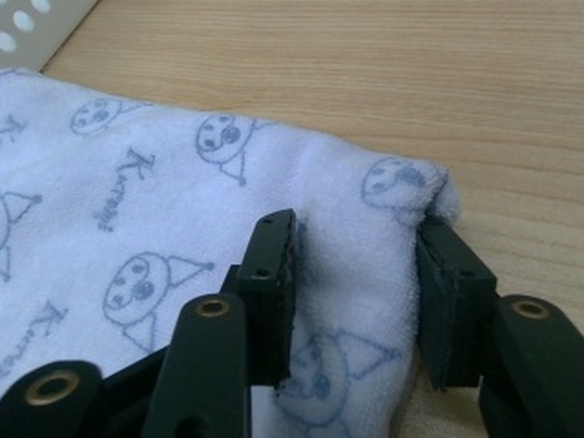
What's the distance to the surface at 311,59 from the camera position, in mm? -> About 166 mm.
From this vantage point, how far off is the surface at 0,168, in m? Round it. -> About 0.14 m.
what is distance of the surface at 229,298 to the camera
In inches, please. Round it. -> About 3 in.
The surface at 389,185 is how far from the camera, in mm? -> About 80 mm.
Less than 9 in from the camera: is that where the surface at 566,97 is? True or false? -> True.
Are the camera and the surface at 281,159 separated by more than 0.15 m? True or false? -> False.
